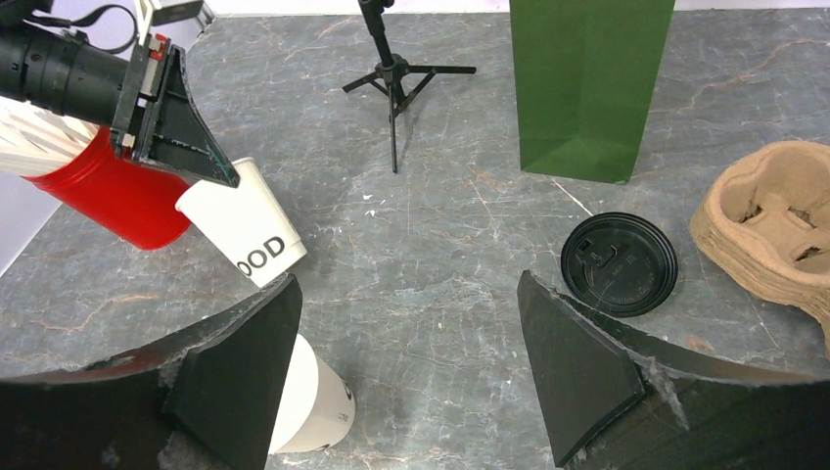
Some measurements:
left or right from the gripper to the black lid = right
the green paper bag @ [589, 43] offset from gripper (L/R) (inches) = right 5.3
the green paper bag z distance from camera (inches) = 12.5
viewer distance to the black lid (inches) = 14.7
